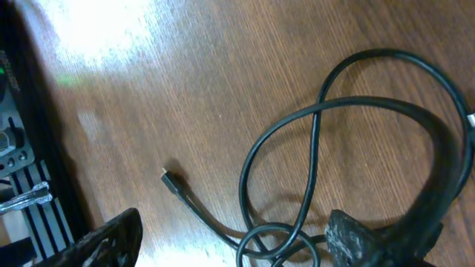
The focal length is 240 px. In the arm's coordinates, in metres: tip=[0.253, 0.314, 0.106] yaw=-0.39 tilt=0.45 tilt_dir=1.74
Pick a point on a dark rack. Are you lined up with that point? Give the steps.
Dark rack: pixel (22, 186)
Going straight down, the gripper lands at: (269, 167)
Gap right in the picture ≈ -0.268 m
Gap up in the picture ≈ -0.034 m
Picture right, in the arm's axes = (cos(yaw), sin(yaw)) = (cos(-0.39), sin(-0.39)) = (0.925, -0.380)
Picture up, in the arm's axes = (-sin(yaw), cos(yaw)) = (0.380, 0.925)
Move = gap right × picture right + gap up × picture up = -0.268 × (0.925, -0.380) + (-0.034) × (0.380, 0.925) = (-0.261, 0.070) m
Goal = tip + move = (0.253, 0.314) + (-0.261, 0.070) = (-0.008, 0.384) m
Distance to move = √((-0.261)² + 0.070²) = 0.270 m
Lined up (within 0.02 m)? 0.270 ≥ 0.02, so no
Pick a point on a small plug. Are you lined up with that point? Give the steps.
Small plug: pixel (169, 178)
Going straight down, the gripper lands at: (269, 167)
Gap right in the picture ≈ -0.093 m
Gap up in the picture ≈ -0.014 m
Picture right, in the arm's axes = (cos(yaw), sin(yaw)) = (cos(-0.39), sin(-0.39)) = (0.925, -0.380)
Picture up, in the arm's axes = (-sin(yaw), cos(yaw)) = (0.380, 0.925)
Move = gap right × picture right + gap up × picture up = -0.093 × (0.925, -0.380) + (-0.014) × (0.380, 0.925) = (-0.091, 0.022) m
Goal = tip + move = (0.253, 0.314) + (-0.091, 0.022) = (0.162, 0.336) m
Distance to move = √((-0.091)² + 0.022²) = 0.094 m
Lined up (within 0.02 m)? 0.094 ≥ 0.02, so no
